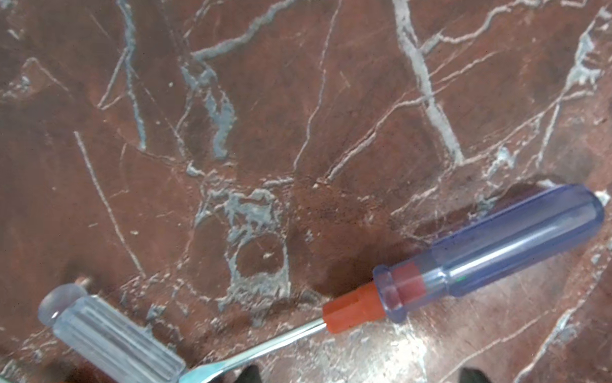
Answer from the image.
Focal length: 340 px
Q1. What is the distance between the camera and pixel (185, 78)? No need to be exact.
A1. Around 14 centimetres

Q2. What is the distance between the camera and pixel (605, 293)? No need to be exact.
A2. Around 12 centimetres

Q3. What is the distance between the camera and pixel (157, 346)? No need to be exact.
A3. Around 15 centimetres

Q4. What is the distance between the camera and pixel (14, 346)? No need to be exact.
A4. Around 17 centimetres

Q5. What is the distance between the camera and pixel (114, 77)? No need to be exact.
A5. Around 15 centimetres

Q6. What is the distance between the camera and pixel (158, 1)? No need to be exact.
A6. Around 14 centimetres

